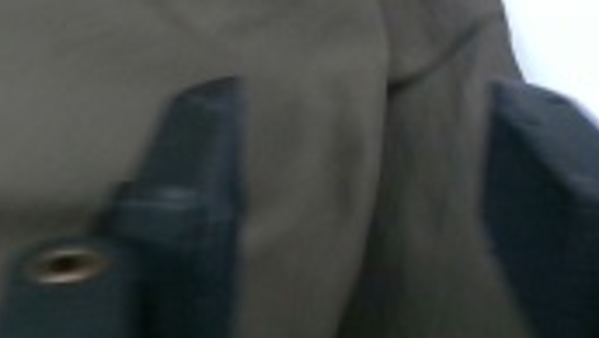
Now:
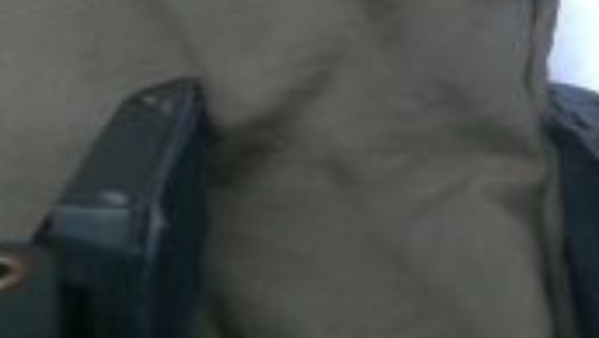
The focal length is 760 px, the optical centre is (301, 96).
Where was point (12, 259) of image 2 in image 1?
on the gripper
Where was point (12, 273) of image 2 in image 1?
on the gripper
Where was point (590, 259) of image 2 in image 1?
on the gripper
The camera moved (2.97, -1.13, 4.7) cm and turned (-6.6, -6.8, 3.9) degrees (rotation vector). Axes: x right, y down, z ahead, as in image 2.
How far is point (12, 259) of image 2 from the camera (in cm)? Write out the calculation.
Match in image 1: it moves with the camera, so can't triangulate
Estimated depth ~ 6.9 cm
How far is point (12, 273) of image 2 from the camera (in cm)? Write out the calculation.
Match in image 1: it moves with the camera, so can't triangulate
Estimated depth ~ 6.7 cm
